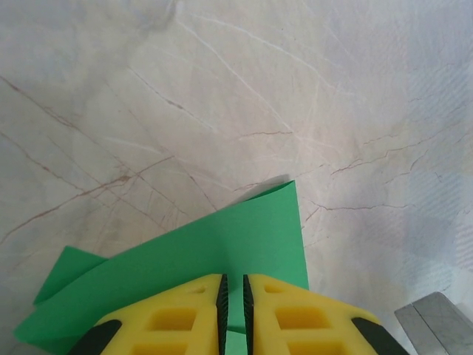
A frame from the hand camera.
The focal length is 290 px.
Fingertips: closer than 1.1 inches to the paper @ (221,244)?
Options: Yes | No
Yes
